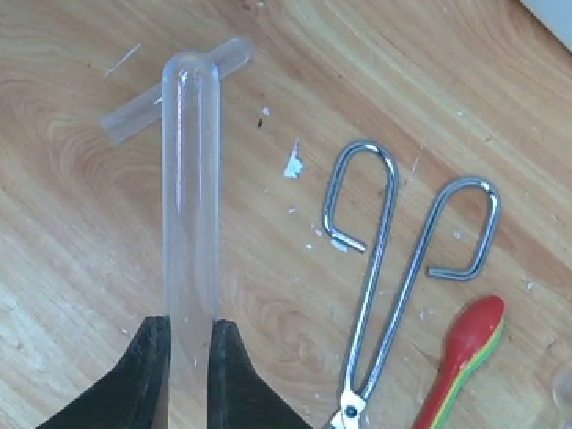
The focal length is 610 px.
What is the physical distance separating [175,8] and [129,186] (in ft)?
0.284

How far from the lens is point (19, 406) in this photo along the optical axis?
0.857 ft

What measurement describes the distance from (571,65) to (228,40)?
159mm

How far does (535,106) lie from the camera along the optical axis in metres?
0.298

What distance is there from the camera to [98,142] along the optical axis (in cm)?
27.9

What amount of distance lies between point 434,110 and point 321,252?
8.4 centimetres

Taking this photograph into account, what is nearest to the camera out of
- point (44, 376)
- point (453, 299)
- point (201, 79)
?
point (201, 79)

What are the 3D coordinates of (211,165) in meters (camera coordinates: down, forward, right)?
(-0.011, 0.140, -0.017)

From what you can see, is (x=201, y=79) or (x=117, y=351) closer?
(x=201, y=79)

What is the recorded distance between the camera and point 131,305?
0.890ft

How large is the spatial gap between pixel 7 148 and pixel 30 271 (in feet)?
0.192

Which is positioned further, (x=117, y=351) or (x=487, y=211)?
(x=487, y=211)

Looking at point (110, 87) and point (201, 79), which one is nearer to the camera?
point (201, 79)

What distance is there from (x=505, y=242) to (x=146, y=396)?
232mm

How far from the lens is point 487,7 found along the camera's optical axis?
30.2 centimetres

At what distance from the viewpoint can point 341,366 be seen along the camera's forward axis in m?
0.276

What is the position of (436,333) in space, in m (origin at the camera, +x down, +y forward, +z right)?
(0.054, 0.281, 0.067)

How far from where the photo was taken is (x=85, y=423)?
8.0 centimetres

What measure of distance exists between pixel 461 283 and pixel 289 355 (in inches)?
3.32

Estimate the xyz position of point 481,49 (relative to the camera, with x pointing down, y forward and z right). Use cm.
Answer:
(-7.6, 30.0, 9.0)

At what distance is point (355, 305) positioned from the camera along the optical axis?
0.919ft

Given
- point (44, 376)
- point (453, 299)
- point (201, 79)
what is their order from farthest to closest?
point (453, 299), point (44, 376), point (201, 79)

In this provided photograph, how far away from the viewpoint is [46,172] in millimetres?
275
